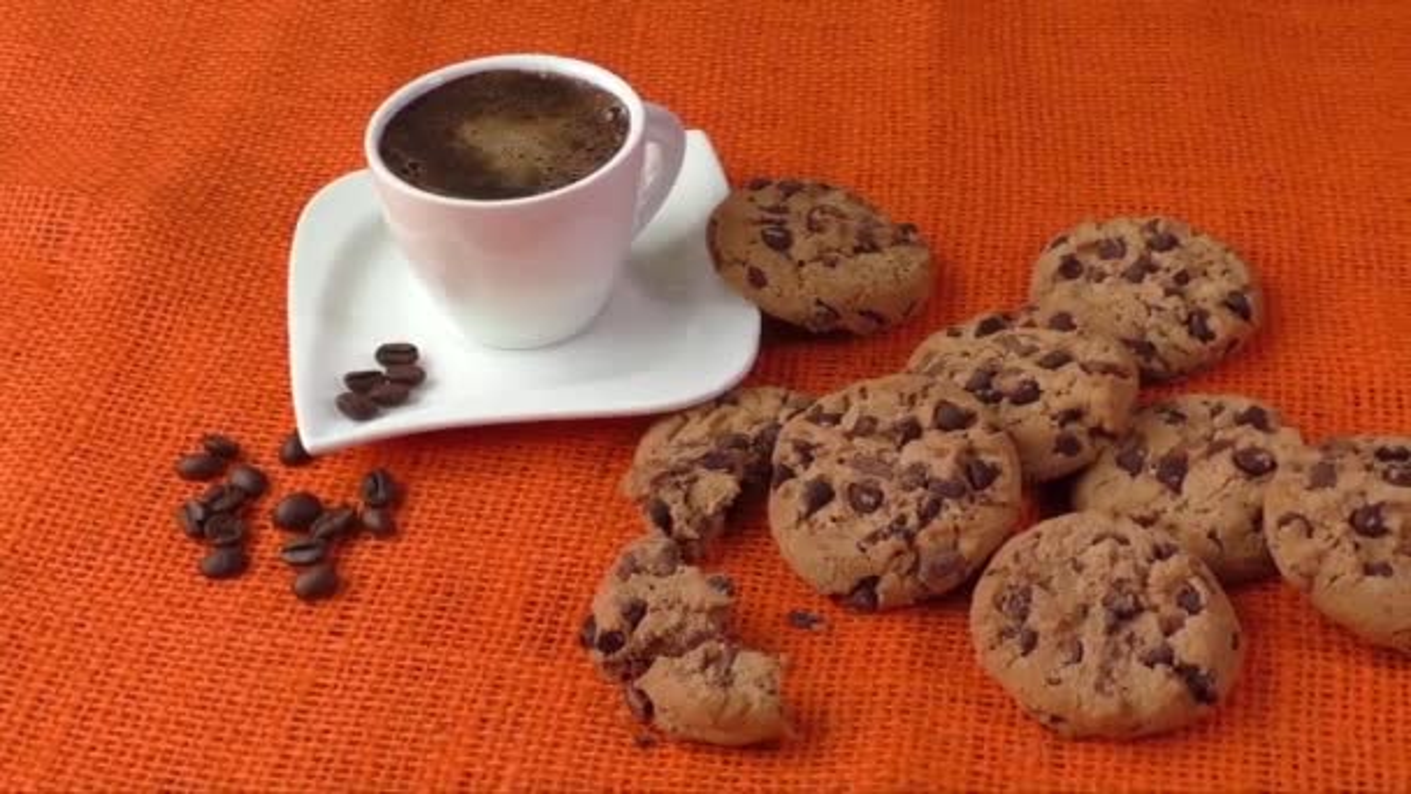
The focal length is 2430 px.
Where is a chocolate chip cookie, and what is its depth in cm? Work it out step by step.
Location: (1105, 628)
Opposite edges: (975, 588), (1238, 669)
Size in pixels = √((1238 - 975)² + (669 - 588)²) = 275 px
Real size ≈ 6.2 cm
Depth = focal length × real size / size in pixels = 2430 × 6.2 / 275 = 54.8 cm
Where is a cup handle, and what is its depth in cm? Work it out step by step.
Location: (660, 161)
Opposite edges: (639, 231), (667, 110)
Size in pixels = √((667 - 639)² + (231 - 110)²) = 124 px
Real size ≈ 3.2 cm
Depth = focal length × real size / size in pixels = 2430 × 3.2 / 124 = 62.7 cm
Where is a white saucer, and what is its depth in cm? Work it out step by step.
Location: (488, 386)
Opposite edges: (293, 335), (757, 316)
Size in pixels = √((757 - 293)² + (335 - 316)²) = 464 px
Real size ≈ 12.0 cm
Depth = focal length × real size / size in pixels = 2430 × 12.0 / 464 = 62.8 cm
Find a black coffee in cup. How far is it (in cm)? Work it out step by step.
Location: (504, 135)
Opposite edges: (379, 147), (625, 121)
Size in pixels = √((625 - 379)² + (147 - 121)²) = 247 px
Real size ≈ 6.2 cm
Depth = focal length × real size / size in pixels = 2430 × 6.2 / 247 = 61.0 cm
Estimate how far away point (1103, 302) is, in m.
0.620
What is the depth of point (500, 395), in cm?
60.6
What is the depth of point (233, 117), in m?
0.735
